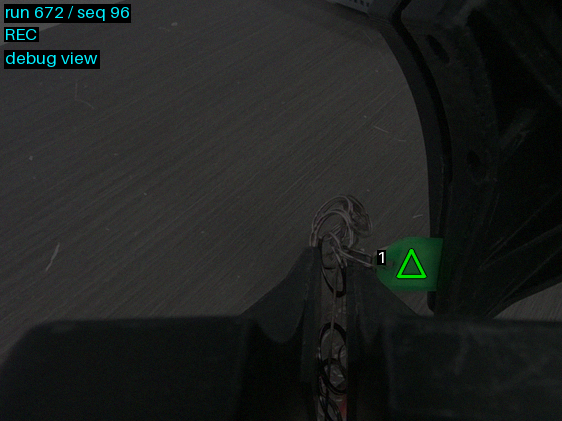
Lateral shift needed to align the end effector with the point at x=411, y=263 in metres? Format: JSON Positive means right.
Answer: {"right_m": 0.028}
